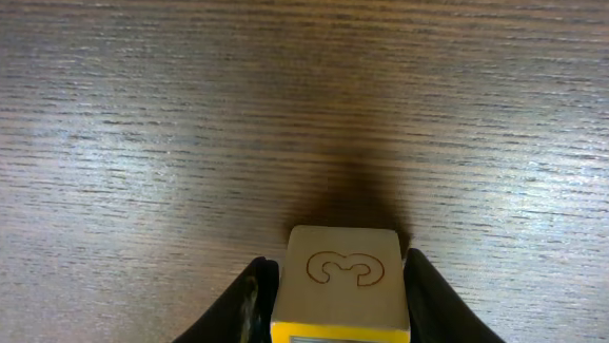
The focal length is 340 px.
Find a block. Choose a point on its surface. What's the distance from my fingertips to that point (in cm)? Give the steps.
Where the fingertips would meet: at (324, 275), depth ≈ 9.5 cm
Block: at (340, 304), depth ≈ 7.4 cm
Ahead = object depth - fingertip depth = 7.4 - 9.5 = -2.1 cm
Right of the fingertips ≈ 0.4 cm
Down from the fingertips ≈ -0.1 cm
Straight-line distance = √(ahead² + right² + down²) = √((-2.1)² + 0.4² + (-0.1)²) = 2.1 cm
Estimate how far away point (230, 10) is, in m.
0.069
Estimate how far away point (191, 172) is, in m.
0.091
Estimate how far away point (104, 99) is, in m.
0.082
